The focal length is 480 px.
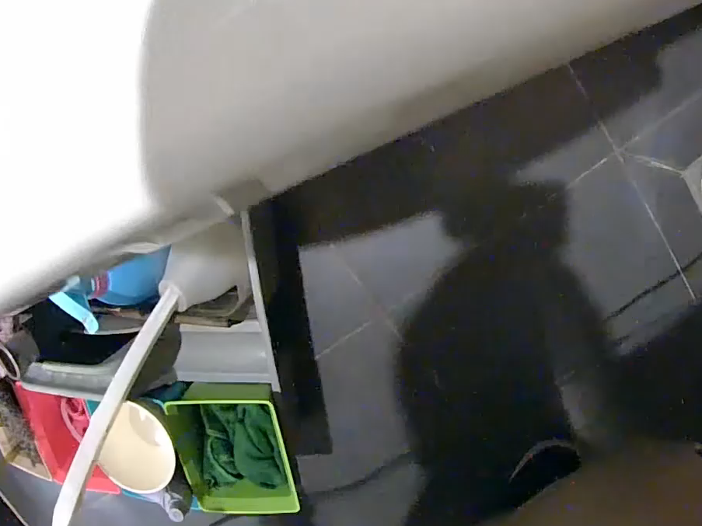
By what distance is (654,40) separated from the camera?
395mm

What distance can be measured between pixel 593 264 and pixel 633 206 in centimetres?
7.8

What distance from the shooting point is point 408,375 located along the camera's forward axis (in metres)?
0.49

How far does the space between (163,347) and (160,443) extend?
4.20 inches

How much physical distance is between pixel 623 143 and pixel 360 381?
0.38 meters

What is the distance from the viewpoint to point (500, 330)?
18.87 inches

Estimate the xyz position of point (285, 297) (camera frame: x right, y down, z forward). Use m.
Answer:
(-0.067, 0.035, 0.482)

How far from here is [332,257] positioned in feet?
1.56

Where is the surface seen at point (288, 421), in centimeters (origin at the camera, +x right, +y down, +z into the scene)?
(-7.9, 17.6, 51.8)

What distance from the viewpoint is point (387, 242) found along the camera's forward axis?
1.544 ft

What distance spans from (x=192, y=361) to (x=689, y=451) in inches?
24.63

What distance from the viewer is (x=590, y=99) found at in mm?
422

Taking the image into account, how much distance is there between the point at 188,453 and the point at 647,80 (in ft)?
1.92

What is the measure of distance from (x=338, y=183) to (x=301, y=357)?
0.598ft

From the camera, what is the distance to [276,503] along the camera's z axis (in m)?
0.39

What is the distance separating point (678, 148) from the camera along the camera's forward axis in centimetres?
42.5

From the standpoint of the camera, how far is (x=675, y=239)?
1.457 ft

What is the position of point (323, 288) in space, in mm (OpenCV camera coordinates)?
(-28, 25, 481)
